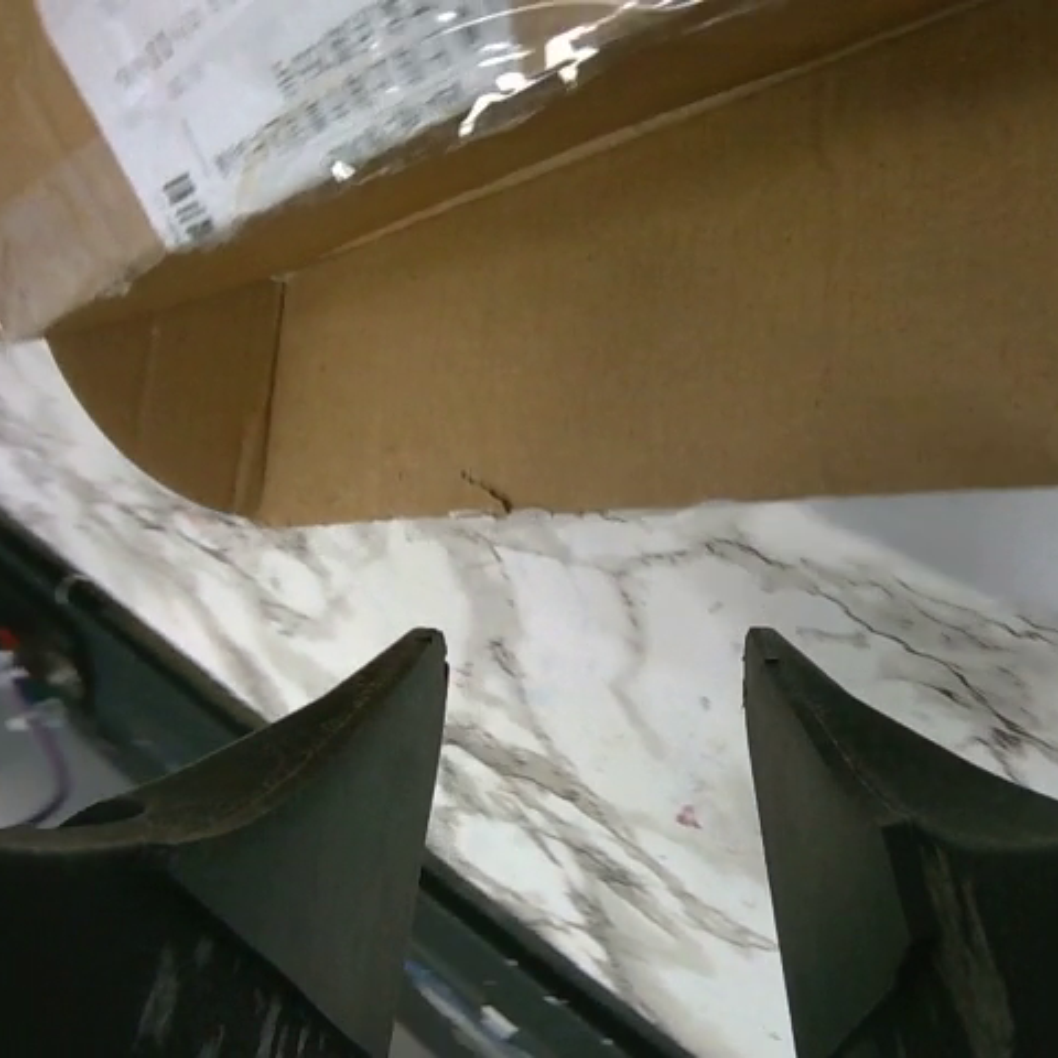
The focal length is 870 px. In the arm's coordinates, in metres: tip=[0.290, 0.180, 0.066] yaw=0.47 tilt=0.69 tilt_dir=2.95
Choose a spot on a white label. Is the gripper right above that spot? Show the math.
White label: pixel (234, 104)
Spot straight below the gripper: (733, 532)
Gap right in the image ≈ -0.032 m
Gap up in the image ≈ 0.085 m
Image right, in the arm's axes = (cos(yaw), sin(yaw)) = (cos(0.47), sin(0.47)) = (0.892, 0.453)
Image up, in the arm's axes = (-sin(yaw), cos(yaw)) = (-0.453, 0.892)
Move = gap right × image right + gap up × image up = -0.032 × (0.892, 0.453) + 0.085 × (-0.453, 0.892) = (-0.067, 0.061) m
New position = tip + move = (0.290, 0.180) + (-0.067, 0.061) = (0.223, 0.241) m
Length of the move = √((-0.067)² + 0.061²) = 0.091 m
Lined up (within 0.02 m)? 0.091 ≥ 0.02, so no
